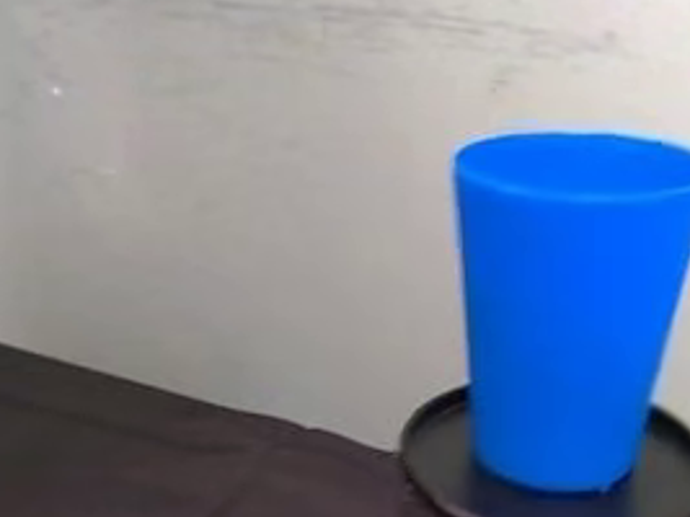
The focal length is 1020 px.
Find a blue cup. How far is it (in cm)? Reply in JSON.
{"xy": [575, 223], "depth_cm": 22.4}
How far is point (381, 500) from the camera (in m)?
0.426
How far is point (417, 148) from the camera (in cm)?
72.4
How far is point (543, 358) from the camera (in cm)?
24.4
